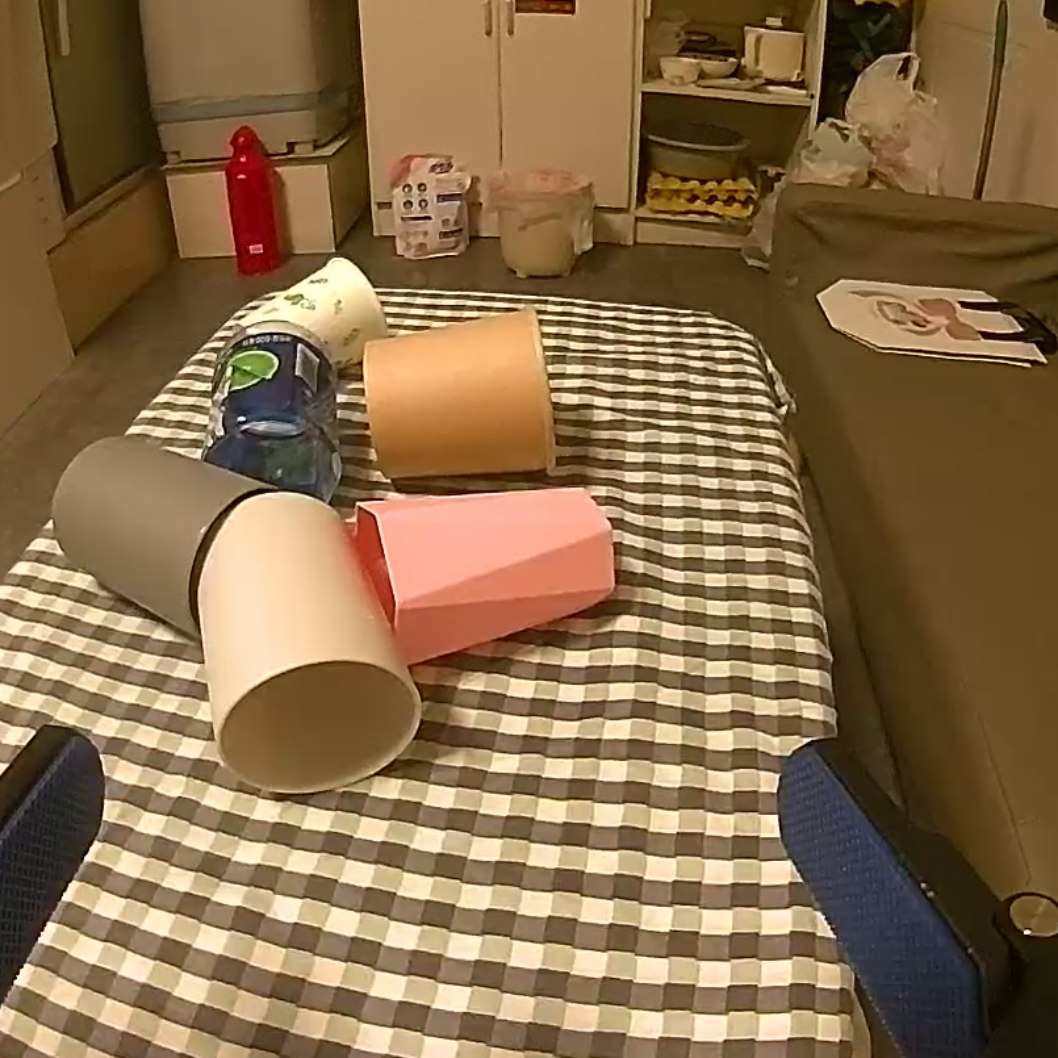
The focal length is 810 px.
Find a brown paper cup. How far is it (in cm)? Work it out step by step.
Position in the image: (456, 398)
Edge pixels: (368, 413), (549, 388)
Size in pixels = √((549 − 368)² + (413 − 388)²) = 183 px
Actual size ≈ 8.7 cm
Distance = focal length × actual size ÷ size in pixels = 810 × 8.7 ÷ 183 = 38.5 cm
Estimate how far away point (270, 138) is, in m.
1.91
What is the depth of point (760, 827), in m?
0.26
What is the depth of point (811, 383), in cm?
96.8
